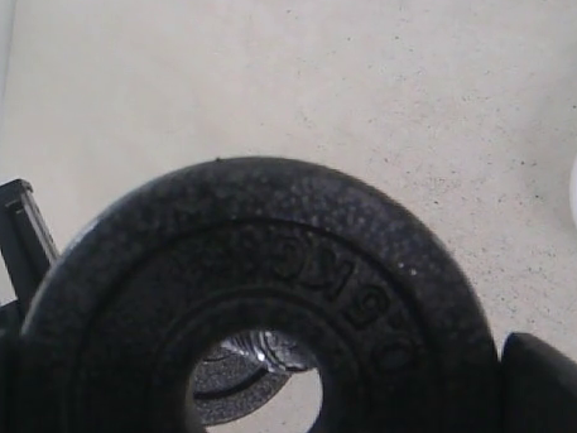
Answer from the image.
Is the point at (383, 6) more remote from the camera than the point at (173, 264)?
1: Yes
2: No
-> 1
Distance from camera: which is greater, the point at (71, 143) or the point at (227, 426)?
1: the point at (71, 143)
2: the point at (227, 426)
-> 1
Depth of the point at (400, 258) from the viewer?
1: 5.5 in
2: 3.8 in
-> 2
